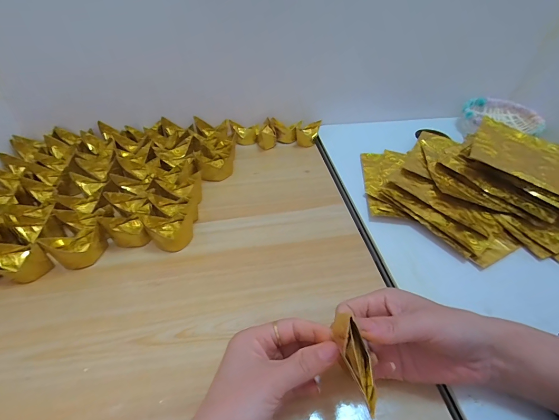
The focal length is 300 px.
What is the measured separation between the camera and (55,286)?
326 millimetres

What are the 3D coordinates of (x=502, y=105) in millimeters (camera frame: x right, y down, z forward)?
(424, -198, 579)

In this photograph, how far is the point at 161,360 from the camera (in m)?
0.270

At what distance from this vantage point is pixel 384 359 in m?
0.247

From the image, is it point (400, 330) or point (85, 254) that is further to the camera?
point (85, 254)

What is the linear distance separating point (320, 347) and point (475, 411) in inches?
5.58

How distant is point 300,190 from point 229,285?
181 mm

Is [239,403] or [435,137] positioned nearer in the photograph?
[239,403]

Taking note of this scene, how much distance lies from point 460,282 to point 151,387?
12.45 inches

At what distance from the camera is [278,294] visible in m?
0.320

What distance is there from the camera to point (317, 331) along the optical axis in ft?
0.721

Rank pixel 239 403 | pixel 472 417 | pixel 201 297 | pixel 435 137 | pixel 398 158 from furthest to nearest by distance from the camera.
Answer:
pixel 435 137 → pixel 398 158 → pixel 201 297 → pixel 472 417 → pixel 239 403

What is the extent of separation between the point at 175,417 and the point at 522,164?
0.497 metres

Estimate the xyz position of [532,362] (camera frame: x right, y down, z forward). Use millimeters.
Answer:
(180, 109, 217)

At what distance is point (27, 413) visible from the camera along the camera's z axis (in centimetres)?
23.8

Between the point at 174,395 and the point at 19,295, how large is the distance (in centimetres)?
20.6

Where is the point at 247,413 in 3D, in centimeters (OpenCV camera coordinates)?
(-1.9, 12.0, 17.9)

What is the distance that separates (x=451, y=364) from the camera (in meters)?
0.229

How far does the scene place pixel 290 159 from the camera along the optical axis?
1.620 feet

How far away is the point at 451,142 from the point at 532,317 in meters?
0.312

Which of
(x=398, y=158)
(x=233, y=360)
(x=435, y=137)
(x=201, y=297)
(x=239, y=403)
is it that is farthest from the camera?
(x=435, y=137)

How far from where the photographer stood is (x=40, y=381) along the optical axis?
257mm

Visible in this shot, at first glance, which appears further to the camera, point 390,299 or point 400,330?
point 390,299
